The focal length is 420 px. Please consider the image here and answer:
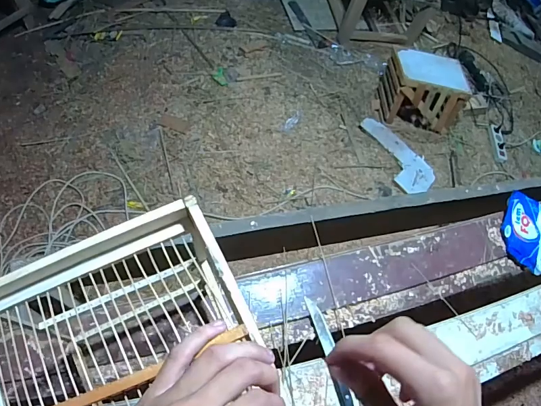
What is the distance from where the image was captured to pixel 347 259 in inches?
27.10

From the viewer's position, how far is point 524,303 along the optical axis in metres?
0.73

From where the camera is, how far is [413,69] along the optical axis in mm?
1378

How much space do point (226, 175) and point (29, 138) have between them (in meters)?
0.77

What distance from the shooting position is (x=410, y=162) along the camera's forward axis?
1473mm

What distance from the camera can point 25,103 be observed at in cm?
143.8

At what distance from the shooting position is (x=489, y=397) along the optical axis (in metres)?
0.98

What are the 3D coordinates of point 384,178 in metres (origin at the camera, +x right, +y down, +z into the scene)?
(0.410, -0.097, 1.460)

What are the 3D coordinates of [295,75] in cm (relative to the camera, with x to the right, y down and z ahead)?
(11.4, -51.8, 164.2)

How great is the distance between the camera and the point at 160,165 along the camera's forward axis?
1.36m

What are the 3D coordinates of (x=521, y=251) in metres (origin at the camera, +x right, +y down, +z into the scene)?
(0.530, 0.076, 0.747)

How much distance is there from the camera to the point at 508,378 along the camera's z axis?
39.76 inches

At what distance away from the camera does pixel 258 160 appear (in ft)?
4.68
